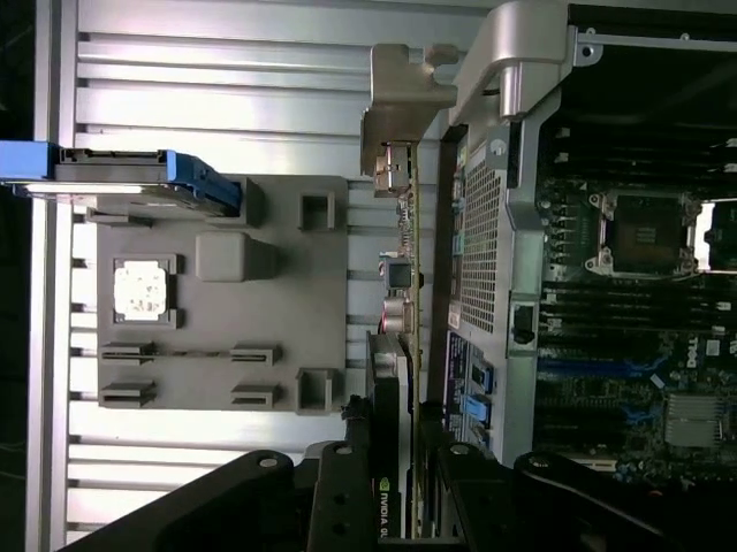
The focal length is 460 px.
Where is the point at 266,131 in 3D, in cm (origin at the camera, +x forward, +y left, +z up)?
(39.7, 8.8, 13.2)

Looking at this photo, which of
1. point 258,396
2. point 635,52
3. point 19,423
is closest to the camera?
point 635,52

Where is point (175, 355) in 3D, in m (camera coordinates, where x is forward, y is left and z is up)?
(0.382, 0.162, -0.063)

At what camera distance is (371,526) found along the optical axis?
7.6 centimetres

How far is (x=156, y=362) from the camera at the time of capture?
397 millimetres

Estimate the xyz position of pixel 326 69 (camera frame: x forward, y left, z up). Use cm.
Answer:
(39.5, 3.6, 18.6)

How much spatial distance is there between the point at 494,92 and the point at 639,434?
1.042ft

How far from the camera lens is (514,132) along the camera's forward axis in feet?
0.822

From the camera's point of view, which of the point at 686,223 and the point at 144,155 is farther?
the point at 686,223

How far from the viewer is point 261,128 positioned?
0.397 meters

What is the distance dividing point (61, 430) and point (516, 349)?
1.330 ft

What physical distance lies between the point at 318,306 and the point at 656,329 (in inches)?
11.56

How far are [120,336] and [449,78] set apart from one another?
1.203 feet

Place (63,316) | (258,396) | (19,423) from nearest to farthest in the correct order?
(258,396) → (63,316) → (19,423)

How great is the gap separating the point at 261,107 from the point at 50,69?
19.2 cm

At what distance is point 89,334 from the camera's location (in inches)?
15.86

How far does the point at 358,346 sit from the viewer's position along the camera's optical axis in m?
0.406

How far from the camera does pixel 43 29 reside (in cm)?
39.8

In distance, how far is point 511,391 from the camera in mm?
238

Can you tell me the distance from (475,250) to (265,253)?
15.3 cm

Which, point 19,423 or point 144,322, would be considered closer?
point 144,322

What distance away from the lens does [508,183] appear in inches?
9.86

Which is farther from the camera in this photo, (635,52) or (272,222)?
(272,222)
